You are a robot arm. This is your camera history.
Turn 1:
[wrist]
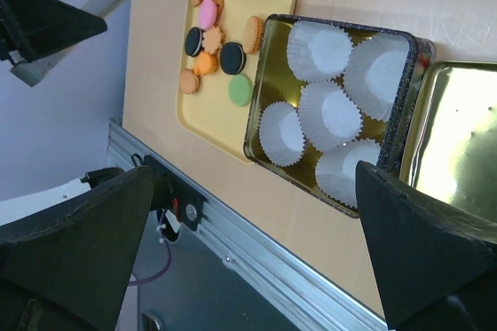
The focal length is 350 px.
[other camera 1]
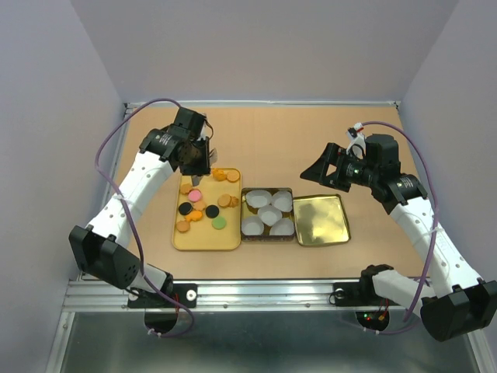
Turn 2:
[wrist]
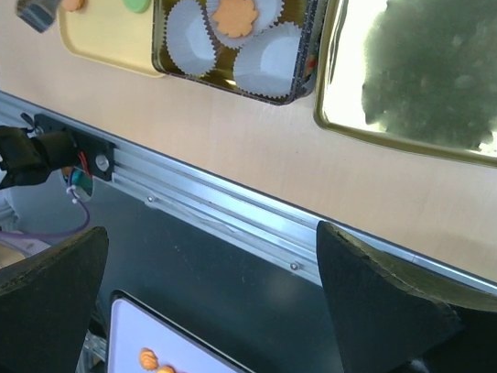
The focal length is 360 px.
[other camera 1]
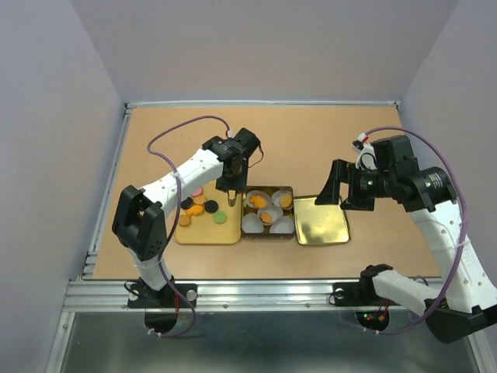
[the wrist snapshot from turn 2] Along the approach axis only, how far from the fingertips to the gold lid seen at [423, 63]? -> ~7.5in.
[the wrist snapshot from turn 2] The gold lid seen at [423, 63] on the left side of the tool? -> No.
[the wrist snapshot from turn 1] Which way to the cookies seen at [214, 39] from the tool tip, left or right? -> Left.
